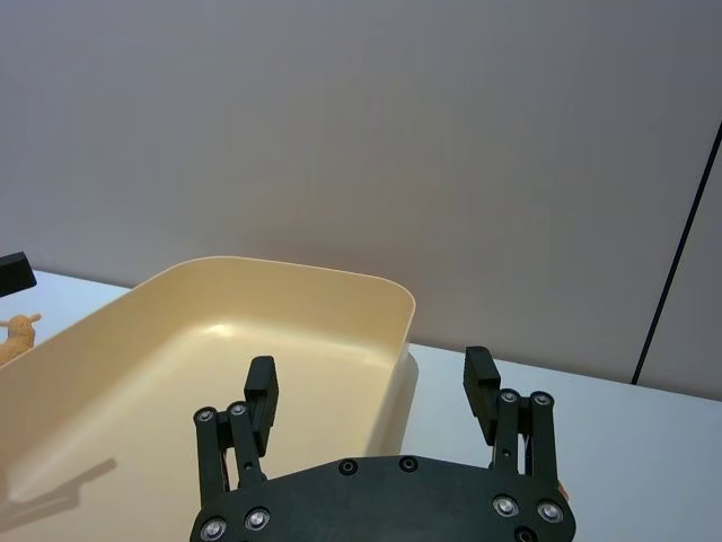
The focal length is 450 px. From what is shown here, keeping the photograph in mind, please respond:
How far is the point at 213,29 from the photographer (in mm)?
412

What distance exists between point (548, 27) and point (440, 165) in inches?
5.31

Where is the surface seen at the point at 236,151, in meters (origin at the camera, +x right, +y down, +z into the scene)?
(-0.130, -0.122, 0.453)

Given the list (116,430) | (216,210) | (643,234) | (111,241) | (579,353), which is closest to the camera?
(116,430)

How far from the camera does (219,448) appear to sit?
14.1 centimetres

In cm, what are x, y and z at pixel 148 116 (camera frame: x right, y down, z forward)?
(-22.7, -16.3, 46.5)

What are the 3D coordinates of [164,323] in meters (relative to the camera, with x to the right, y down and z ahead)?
(-0.199, 0.053, 0.442)

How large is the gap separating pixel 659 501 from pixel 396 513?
31.7cm

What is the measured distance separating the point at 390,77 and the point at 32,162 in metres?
0.448

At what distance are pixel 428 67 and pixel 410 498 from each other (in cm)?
35.8

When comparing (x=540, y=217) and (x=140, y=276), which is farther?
(x=140, y=276)

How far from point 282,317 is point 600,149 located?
1.109 ft

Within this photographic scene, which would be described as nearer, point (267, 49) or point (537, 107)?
point (537, 107)

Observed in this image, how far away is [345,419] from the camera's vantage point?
1.222 ft

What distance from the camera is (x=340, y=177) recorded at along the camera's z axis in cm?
43.4

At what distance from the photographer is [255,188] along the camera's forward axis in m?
0.463

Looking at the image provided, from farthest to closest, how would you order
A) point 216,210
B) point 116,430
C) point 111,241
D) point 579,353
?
point 111,241, point 216,210, point 579,353, point 116,430

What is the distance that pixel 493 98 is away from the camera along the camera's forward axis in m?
0.373

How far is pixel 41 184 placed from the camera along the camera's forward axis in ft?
1.771

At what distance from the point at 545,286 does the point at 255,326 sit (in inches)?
11.75

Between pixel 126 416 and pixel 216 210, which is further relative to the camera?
pixel 216 210

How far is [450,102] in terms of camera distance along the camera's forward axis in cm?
38.3

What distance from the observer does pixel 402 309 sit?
0.414 meters
